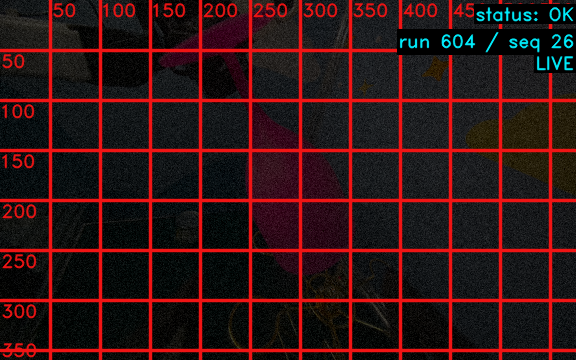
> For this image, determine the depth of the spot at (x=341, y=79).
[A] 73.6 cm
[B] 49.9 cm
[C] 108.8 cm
[A] 73.6 cm
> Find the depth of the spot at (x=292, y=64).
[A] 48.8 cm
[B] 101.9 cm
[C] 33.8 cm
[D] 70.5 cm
[D] 70.5 cm
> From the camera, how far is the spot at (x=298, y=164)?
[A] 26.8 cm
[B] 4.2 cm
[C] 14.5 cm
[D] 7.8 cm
[C] 14.5 cm
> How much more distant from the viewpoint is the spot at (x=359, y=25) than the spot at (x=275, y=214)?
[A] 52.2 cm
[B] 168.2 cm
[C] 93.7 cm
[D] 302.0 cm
[A] 52.2 cm
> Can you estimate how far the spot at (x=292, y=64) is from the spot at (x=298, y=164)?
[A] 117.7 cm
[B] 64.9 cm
[B] 64.9 cm
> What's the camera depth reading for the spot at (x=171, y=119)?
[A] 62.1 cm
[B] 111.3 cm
[A] 62.1 cm
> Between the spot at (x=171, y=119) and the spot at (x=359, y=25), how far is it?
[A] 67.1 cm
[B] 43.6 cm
[A] 67.1 cm
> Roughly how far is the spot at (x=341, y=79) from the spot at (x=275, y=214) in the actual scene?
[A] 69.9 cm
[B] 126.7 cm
[A] 69.9 cm
